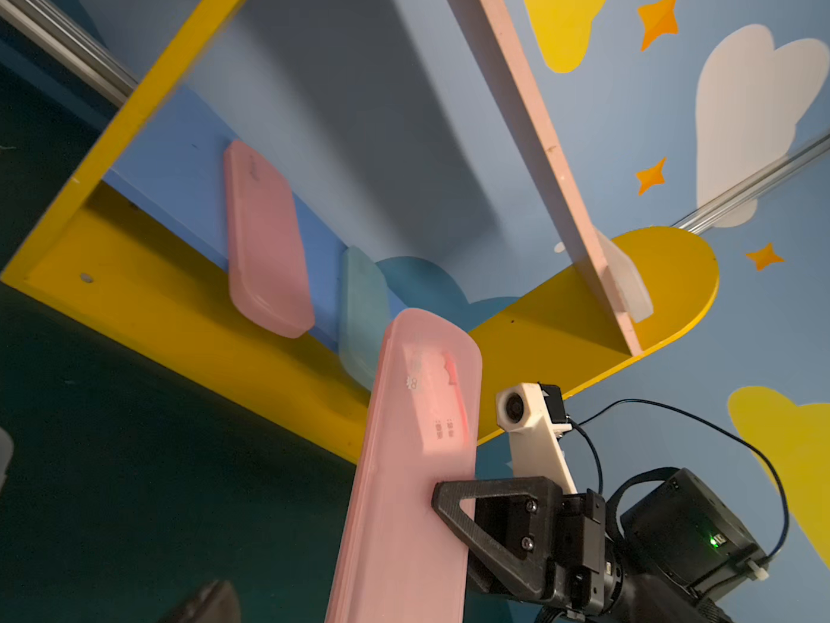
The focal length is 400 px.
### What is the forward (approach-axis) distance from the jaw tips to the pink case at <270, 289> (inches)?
about 10 inches

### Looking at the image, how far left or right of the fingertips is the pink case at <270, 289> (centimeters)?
left by 13 centimeters

